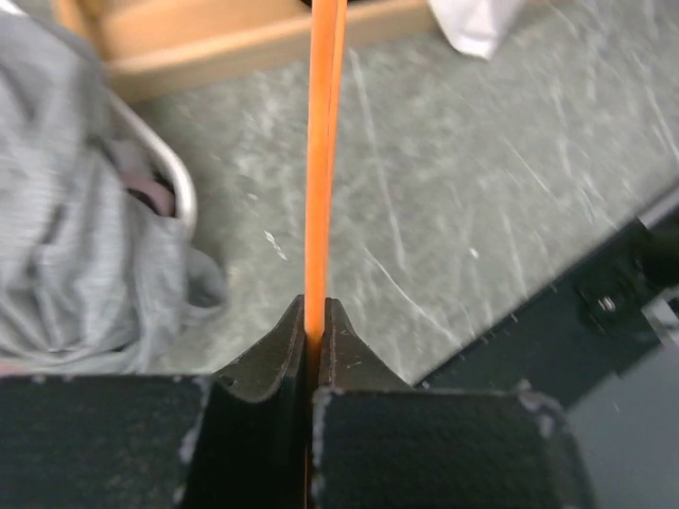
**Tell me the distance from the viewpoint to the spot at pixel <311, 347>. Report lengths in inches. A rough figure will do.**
Approximately 4 inches

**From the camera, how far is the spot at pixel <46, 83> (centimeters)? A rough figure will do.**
Approximately 27 centimeters

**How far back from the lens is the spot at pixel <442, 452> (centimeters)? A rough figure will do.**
Approximately 3 centimeters

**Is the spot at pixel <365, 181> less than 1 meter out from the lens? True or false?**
True

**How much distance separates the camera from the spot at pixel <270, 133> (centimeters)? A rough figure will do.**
Approximately 45 centimeters

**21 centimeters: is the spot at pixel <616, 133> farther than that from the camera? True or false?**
True

